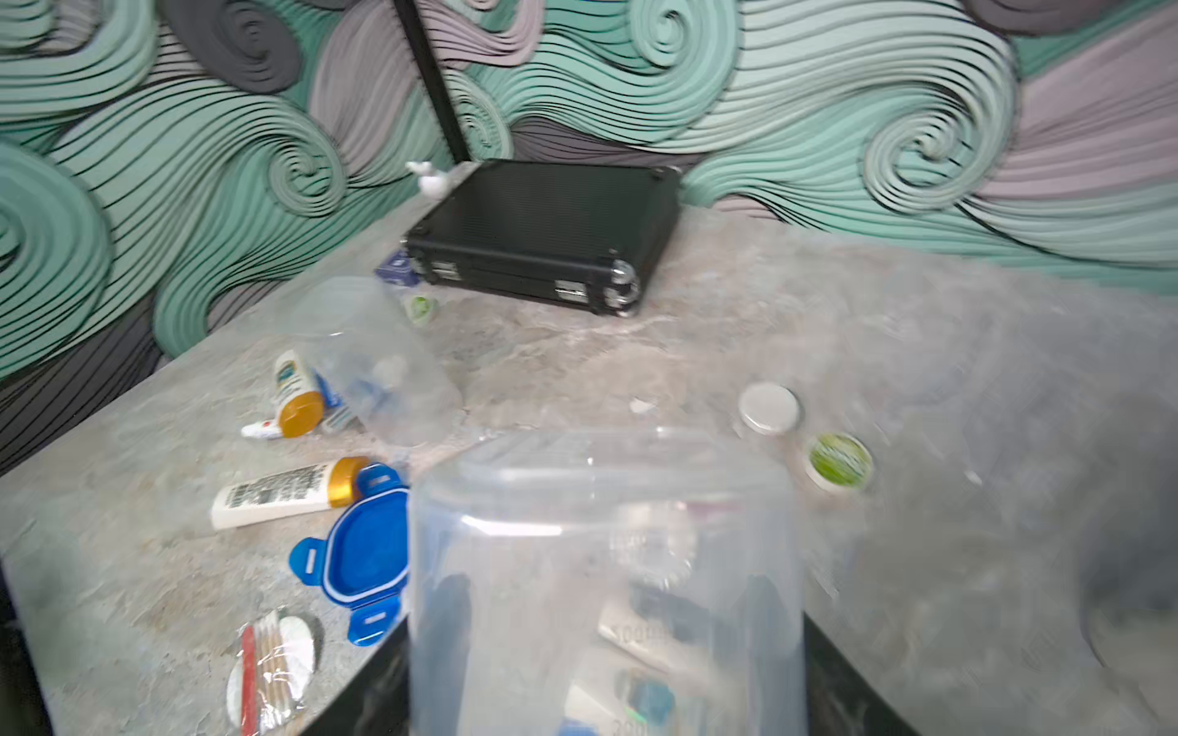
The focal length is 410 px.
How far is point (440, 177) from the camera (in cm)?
57.0
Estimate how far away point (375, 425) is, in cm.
36.0
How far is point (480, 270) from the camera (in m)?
0.482
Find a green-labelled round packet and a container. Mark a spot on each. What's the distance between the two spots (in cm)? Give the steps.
Green-labelled round packet: pixel (840, 463), depth ≈ 32.5 cm
Container: pixel (362, 346), depth ≈ 30.1 cm
Difference across the image ≈ 37.2 cm
Depth difference = 32.5 − 30.1 = 2.4 cm
Distance = √(difference across the image² + depth difference²) = √(37.2² + 2.4²) = 37.3 cm
